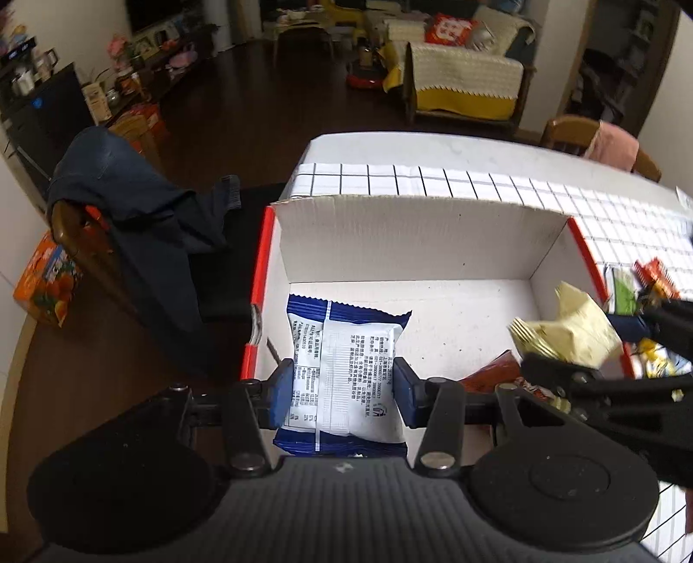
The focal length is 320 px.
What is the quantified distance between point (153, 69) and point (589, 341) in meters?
3.30

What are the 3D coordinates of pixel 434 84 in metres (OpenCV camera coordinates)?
(0.540, -1.205, 1.587)

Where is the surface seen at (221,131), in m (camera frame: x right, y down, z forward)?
(-0.826, -1.069, 1.910)

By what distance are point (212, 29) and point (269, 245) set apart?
4504mm

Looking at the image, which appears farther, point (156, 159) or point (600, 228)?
point (156, 159)

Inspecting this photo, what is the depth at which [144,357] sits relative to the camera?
1.04 metres

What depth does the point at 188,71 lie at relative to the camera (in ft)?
8.33

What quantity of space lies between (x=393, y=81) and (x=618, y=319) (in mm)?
2006

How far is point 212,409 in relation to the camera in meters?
0.09

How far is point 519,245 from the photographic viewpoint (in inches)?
11.37

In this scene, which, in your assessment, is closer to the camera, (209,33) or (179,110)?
(179,110)

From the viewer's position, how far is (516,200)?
1.378ft

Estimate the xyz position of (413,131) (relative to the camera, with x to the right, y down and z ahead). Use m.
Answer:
(0.439, -0.976, 1.813)

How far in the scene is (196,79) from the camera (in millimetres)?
2623

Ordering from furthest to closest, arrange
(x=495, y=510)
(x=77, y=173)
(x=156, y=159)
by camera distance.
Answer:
(x=156, y=159)
(x=77, y=173)
(x=495, y=510)

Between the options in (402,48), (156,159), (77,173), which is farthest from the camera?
(402,48)

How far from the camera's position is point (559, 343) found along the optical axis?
14.6 centimetres

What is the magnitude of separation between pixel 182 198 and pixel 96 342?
918 mm

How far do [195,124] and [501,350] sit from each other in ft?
8.11

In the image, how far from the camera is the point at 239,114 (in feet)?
6.72

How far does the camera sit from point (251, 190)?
0.88 m

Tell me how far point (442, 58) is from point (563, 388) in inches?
76.04
